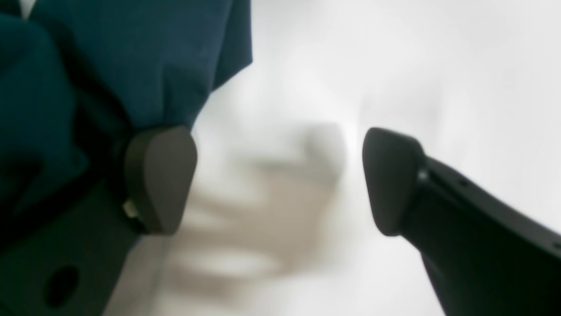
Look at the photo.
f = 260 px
The point at (x=368, y=211) is how far from the camera? 13.2 cm
Can you tell me which is farther away, the point at (x=175, y=88) or the point at (x=262, y=82)? The point at (x=262, y=82)
How far from the camera would you say the point at (x=477, y=57) is? 12.9 cm
Need depth of the point at (x=432, y=50) from the camera. 12.7 cm
what is distance of the point at (x=208, y=218) to the camera 12.3 cm
